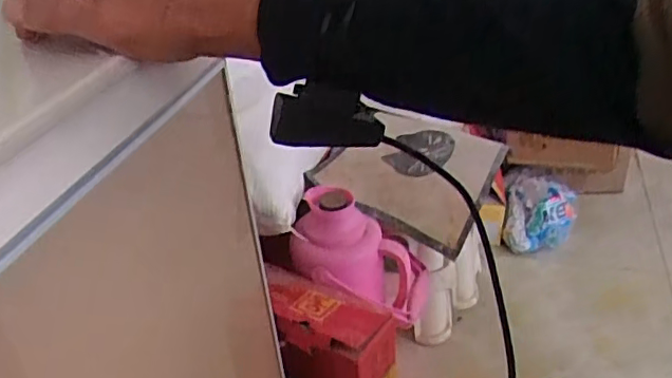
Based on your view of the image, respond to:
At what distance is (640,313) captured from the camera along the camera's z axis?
117.4 cm

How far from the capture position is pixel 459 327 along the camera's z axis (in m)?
1.155

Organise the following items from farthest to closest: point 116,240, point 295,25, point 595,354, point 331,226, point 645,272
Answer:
point 645,272 → point 595,354 → point 331,226 → point 116,240 → point 295,25

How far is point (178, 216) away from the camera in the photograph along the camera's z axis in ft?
2.473

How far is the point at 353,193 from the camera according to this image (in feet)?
3.171

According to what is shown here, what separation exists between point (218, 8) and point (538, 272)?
1.083 m

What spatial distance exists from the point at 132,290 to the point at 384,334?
0.336 meters

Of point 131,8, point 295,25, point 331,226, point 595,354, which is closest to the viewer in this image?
point 131,8

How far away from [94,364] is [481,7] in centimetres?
69.2

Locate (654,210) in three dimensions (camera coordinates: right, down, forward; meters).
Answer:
(0.738, 0.050, 1.431)

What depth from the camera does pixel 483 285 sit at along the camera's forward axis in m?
1.170

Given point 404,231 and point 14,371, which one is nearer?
point 14,371

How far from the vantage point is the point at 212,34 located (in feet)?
1.189

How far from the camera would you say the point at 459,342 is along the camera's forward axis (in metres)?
1.134

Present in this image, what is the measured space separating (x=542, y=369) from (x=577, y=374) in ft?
0.192

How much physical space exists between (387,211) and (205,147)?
390mm

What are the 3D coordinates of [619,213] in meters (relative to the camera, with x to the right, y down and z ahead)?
(0.653, 0.057, 1.422)

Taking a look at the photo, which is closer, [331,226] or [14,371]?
[14,371]

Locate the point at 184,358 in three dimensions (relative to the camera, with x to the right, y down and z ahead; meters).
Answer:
(-0.218, 0.243, 0.887)

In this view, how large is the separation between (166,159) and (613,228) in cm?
108.1

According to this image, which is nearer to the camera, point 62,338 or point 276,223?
point 62,338

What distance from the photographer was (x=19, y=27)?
0.350 metres

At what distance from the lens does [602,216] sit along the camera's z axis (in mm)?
1408
